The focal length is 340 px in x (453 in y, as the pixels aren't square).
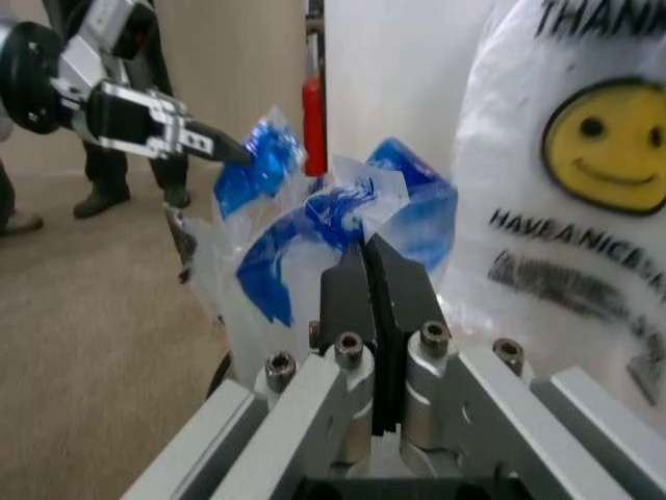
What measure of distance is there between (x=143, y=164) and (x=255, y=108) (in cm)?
72.6

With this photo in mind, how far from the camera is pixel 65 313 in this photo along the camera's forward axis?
92.4 cm

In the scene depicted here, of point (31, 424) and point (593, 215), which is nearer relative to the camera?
point (593, 215)

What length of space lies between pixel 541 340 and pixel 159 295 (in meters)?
0.955

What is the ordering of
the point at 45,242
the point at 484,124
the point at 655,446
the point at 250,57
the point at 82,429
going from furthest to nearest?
the point at 250,57, the point at 45,242, the point at 82,429, the point at 484,124, the point at 655,446

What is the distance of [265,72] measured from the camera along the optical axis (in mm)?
1886

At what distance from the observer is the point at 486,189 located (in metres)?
0.372

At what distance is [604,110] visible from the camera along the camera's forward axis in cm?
29.2

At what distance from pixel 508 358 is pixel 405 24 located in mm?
608

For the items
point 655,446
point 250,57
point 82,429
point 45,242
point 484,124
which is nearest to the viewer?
point 655,446

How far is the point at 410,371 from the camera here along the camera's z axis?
0.088 m

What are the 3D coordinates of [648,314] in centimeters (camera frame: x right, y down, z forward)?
(26.9, 3.8, 27.8)

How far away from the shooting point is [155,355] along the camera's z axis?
2.577 ft

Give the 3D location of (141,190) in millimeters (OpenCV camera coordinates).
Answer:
(-975, -249, 1760)

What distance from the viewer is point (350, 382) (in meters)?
0.082

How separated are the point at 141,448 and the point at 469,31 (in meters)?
0.732

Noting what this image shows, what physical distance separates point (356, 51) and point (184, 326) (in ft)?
2.167

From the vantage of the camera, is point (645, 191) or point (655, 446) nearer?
point (655, 446)

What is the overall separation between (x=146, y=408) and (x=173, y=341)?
0.571 feet

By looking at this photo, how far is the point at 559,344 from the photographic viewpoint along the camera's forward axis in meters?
0.365

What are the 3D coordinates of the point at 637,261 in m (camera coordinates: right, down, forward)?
(0.271, 0.005, 0.290)

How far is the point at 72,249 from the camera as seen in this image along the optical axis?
1226 millimetres

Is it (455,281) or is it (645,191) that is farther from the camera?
(455,281)
